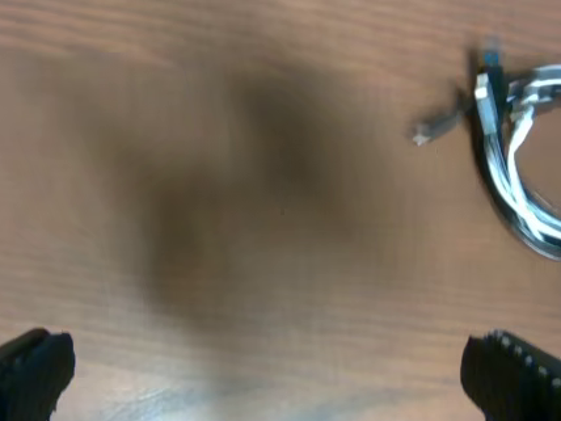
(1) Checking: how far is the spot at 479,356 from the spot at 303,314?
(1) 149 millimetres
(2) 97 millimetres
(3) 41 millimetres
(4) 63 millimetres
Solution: 1
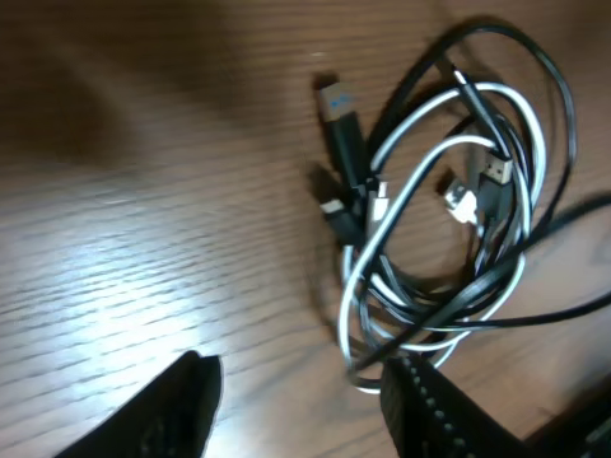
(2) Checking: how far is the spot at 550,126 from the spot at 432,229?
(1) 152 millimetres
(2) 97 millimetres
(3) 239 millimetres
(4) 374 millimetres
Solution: 2
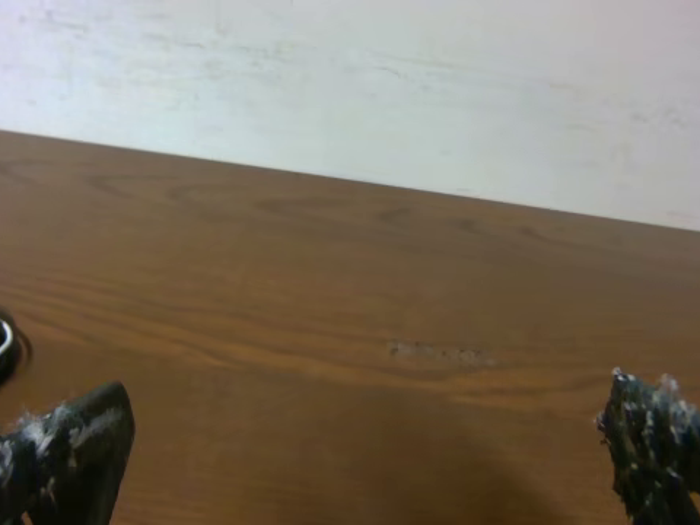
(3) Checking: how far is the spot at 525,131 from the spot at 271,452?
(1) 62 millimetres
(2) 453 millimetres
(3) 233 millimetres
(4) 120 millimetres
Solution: 2
